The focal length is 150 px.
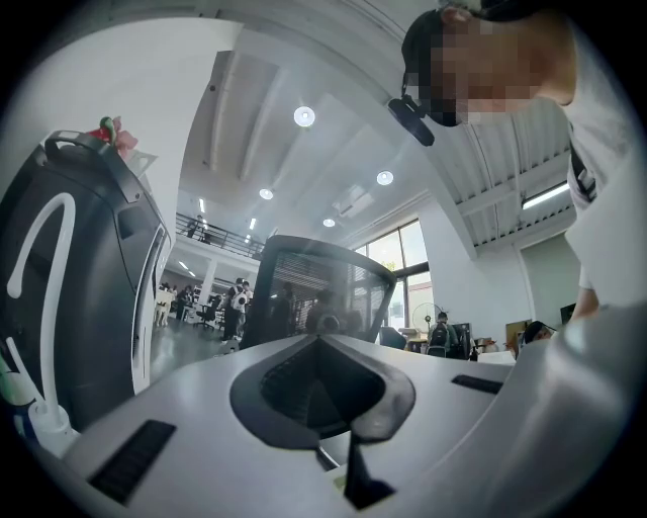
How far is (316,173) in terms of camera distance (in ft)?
14.561

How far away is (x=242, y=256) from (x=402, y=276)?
5395mm

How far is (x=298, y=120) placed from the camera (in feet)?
9.290

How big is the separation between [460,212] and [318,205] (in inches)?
176.71

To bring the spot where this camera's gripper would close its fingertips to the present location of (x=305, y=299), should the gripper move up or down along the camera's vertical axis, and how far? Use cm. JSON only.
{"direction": "down", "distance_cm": 5.1}

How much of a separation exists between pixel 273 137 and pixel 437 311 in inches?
257.57

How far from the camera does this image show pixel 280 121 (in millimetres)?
3189

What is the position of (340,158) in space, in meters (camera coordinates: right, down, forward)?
(0.544, -2.965, 3.916)

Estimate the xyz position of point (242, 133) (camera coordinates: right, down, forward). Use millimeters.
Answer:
(-2344, -3781, 3425)

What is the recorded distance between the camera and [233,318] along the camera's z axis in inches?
127.41

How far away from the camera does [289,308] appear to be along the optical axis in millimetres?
382

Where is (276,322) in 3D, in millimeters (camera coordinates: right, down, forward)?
(-117, 161, 374)

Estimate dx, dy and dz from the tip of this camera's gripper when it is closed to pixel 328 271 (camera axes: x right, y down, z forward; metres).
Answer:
(0.010, -0.023, 0.298)

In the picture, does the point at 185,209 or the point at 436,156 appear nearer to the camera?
the point at 436,156

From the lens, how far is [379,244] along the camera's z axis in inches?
228.74

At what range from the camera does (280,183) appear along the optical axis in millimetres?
4909

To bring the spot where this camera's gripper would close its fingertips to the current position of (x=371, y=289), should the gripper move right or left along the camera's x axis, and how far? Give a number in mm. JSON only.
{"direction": "right", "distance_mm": 156}

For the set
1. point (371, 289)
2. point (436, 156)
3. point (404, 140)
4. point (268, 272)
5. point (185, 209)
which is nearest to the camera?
point (268, 272)

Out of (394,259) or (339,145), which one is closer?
(339,145)

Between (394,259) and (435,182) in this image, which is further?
(394,259)

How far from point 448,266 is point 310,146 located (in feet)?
16.396

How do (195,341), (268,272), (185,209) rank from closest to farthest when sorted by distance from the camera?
(268,272)
(195,341)
(185,209)

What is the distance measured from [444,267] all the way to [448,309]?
109.6 cm

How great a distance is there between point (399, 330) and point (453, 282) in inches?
75.99

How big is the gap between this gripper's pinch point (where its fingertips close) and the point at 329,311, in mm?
325

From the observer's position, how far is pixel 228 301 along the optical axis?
3422 mm

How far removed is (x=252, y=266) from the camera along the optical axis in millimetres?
4991
